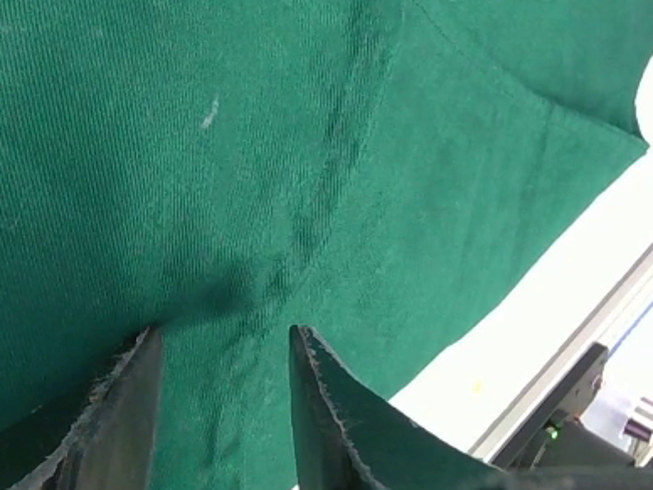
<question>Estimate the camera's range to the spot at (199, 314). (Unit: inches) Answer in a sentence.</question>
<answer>The spot at (199, 314) lies at roughly 6.6 in from the camera.</answer>
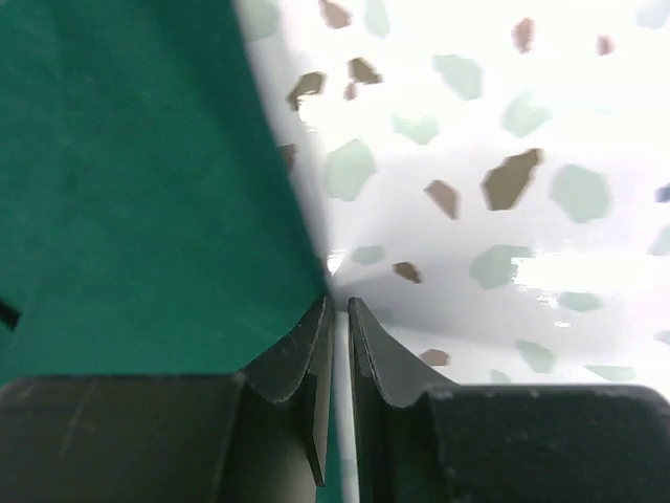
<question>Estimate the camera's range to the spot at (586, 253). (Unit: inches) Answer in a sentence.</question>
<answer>The spot at (586, 253) lies at roughly 4.9 in from the camera.</answer>
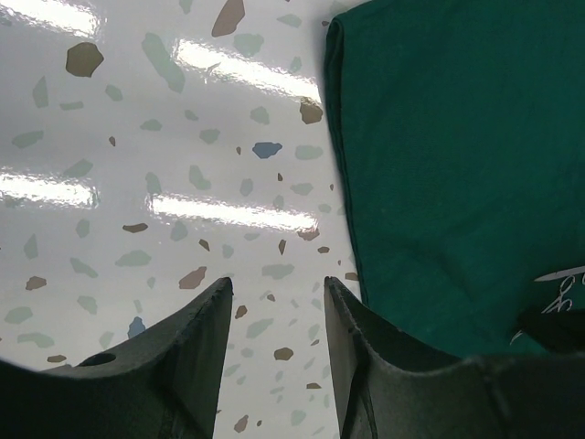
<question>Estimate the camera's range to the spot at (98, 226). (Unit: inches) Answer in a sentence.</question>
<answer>The spot at (98, 226) lies at roughly 8.3 in from the camera.</answer>
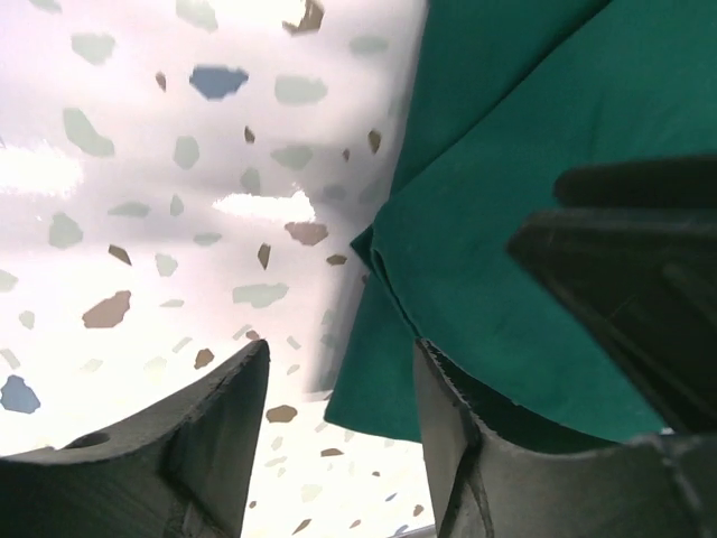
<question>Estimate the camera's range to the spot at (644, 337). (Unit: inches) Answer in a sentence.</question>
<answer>The spot at (644, 337) lies at roughly 4.2 in from the camera.</answer>
